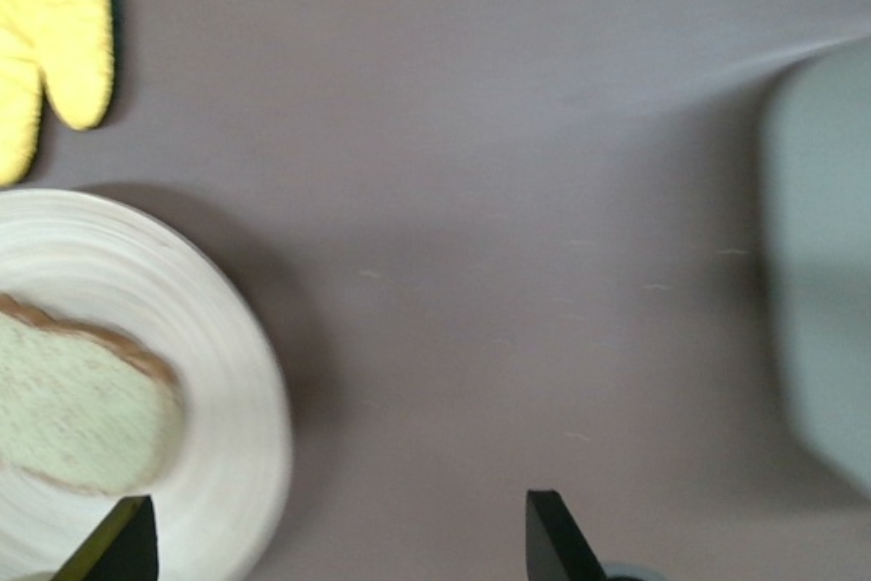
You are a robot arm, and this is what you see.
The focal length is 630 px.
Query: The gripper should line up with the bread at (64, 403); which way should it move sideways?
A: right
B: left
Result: B
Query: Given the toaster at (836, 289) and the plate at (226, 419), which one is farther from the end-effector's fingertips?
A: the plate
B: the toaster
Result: B
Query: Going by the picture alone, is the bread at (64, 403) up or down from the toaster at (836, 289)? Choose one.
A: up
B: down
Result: B
